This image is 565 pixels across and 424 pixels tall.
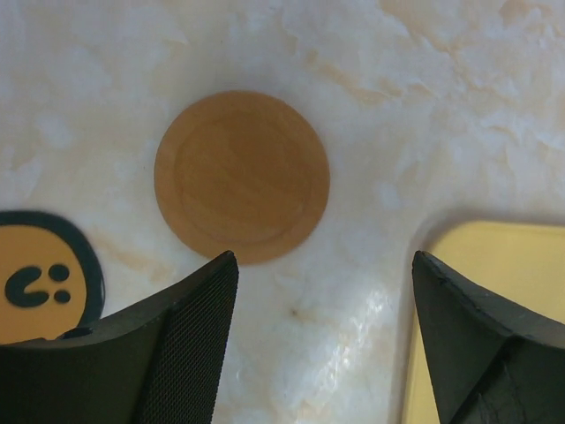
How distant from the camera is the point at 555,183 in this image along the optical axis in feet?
0.733

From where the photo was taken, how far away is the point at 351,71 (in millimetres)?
207

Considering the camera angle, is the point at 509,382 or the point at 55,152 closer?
the point at 509,382

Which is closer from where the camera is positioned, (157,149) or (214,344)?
(214,344)

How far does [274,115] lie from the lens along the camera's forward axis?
20.2 centimetres

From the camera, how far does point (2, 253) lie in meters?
0.199

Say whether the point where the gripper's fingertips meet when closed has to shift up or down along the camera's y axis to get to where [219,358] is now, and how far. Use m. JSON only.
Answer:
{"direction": "down", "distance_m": 0.028}

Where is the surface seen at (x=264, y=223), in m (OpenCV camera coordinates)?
(-0.009, 0.006, 0.206)

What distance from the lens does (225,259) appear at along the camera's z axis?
13.7cm

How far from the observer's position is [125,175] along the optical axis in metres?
0.202

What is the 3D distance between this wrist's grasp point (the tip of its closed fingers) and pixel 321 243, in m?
0.066

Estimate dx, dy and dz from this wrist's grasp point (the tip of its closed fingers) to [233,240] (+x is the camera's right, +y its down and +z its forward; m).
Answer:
(-0.042, -0.004, 0.058)

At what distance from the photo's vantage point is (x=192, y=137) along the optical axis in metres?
0.199

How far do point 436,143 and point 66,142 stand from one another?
19.6 centimetres

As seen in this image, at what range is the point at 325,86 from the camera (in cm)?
20.6

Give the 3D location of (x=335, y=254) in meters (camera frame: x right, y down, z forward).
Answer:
(0.030, 0.024, 0.215)

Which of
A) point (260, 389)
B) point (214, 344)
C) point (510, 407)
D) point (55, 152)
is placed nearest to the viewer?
point (510, 407)

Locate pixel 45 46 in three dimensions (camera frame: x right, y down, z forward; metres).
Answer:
(-0.112, -0.079, 0.193)

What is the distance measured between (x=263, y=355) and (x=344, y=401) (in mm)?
58

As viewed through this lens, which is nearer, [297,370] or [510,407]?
[510,407]

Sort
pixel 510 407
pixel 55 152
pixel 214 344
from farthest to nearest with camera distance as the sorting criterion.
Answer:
1. pixel 55 152
2. pixel 214 344
3. pixel 510 407

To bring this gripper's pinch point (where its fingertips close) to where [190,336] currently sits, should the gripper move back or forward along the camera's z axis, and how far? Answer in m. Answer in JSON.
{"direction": "back", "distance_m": 0.050}

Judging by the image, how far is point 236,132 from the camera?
201mm

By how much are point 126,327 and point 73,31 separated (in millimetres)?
172

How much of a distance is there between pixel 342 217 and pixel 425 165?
0.190ft

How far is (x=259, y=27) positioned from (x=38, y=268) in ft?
0.537

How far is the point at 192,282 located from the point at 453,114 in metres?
0.179
